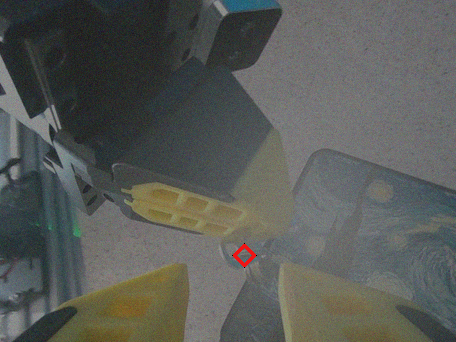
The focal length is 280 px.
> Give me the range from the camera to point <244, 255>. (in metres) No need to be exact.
The depth at point <244, 255> is 0.11 m.
